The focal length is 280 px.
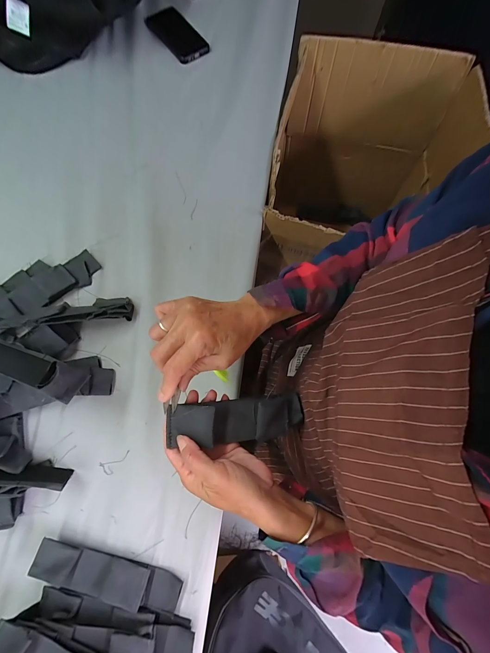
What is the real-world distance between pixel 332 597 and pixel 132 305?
0.46 meters

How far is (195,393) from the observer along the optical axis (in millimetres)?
301

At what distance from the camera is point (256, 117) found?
745 mm

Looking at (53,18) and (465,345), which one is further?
(53,18)

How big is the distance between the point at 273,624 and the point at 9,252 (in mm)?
984

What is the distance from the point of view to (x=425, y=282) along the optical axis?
22.3 centimetres

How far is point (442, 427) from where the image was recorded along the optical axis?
16.5cm

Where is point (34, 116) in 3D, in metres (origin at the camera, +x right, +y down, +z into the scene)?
(-0.440, -0.429, 0.592)

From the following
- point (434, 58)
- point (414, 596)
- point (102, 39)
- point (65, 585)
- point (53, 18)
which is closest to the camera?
point (414, 596)

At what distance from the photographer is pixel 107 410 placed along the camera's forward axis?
0.41 meters

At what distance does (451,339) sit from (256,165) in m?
0.84

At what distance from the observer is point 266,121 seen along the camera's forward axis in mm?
756

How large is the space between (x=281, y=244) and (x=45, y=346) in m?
0.46

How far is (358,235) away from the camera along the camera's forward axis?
0.36 meters

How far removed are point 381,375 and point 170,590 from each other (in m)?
0.39

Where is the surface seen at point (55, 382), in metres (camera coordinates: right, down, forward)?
(-0.228, 0.069, 0.314)

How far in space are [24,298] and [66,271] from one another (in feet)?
0.26

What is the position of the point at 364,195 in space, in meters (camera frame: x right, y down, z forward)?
(0.407, -0.442, 1.017)

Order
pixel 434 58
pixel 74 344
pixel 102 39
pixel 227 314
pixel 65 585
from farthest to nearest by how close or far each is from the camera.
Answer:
pixel 434 58, pixel 102 39, pixel 74 344, pixel 65 585, pixel 227 314

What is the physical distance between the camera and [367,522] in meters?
0.20

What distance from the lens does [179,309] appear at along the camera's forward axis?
0.926 ft

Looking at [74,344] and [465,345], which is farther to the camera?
[74,344]

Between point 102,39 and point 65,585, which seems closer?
point 65,585
